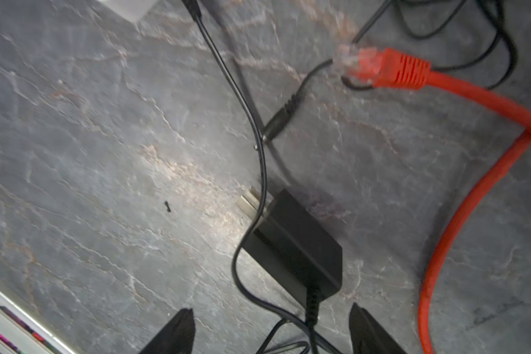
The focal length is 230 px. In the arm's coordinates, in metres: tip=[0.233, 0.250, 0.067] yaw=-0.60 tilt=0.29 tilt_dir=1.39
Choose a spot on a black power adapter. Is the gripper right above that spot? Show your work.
Black power adapter: at (294, 246)
Where the gripper would land: (279, 255)
Gap right in the picture ≈ 0.009 m
Gap up in the picture ≈ 0.024 m
Picture right, in the arm's axes = (cos(yaw), sin(yaw)) = (cos(-0.60), sin(-0.60)) = (0.825, -0.565)
Picture up, in the arm's axes = (-sin(yaw), cos(yaw)) = (0.565, 0.825)
Move = gap right × picture right + gap up × picture up = 0.009 × (0.825, -0.565) + 0.024 × (0.565, 0.825) = (0.021, 0.015) m
New position = tip + move = (0.233, 0.250) + (0.021, 0.015) = (0.254, 0.265) m
Distance to move = √(0.021² + 0.015²) = 0.026 m
Lined up (within 0.02 m)? 0.026 ≥ 0.02, so no
